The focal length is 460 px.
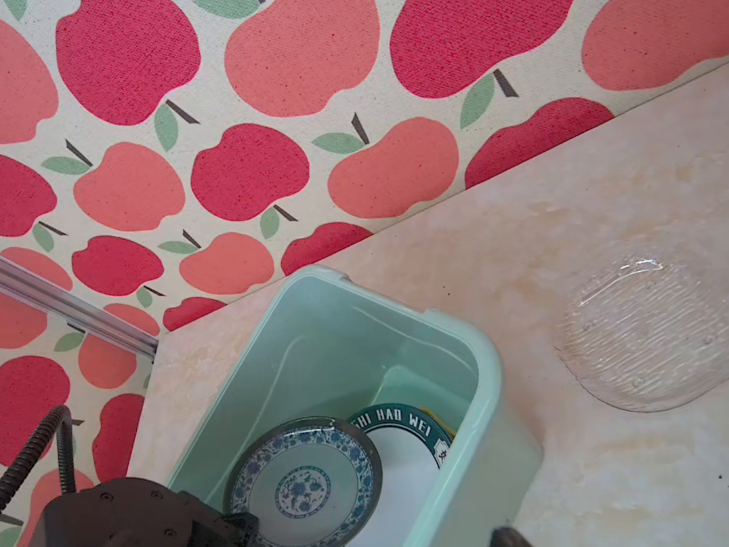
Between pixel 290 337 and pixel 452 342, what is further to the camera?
pixel 290 337

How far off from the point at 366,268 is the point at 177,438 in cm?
43.7

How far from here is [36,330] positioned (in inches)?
31.34

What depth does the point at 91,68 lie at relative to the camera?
522 millimetres

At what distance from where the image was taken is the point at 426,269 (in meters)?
0.626

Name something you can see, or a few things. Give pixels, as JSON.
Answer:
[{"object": "clear glass plate", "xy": [655, 336]}]

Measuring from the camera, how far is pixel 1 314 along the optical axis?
29.63 inches

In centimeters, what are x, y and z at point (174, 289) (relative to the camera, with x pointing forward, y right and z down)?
(84.2, -37.0, 2.8)

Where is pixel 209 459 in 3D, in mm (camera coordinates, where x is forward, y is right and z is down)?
(440, -159, 178)

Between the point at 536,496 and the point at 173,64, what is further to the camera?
the point at 173,64

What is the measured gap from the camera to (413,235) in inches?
26.37

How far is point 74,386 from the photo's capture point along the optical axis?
0.824 m

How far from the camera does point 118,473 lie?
2.757ft

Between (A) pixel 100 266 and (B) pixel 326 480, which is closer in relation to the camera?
(B) pixel 326 480

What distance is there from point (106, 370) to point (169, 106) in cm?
58.8

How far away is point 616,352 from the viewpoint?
0.450 metres

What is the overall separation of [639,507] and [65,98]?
2.398ft

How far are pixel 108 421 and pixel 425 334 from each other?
0.783 m
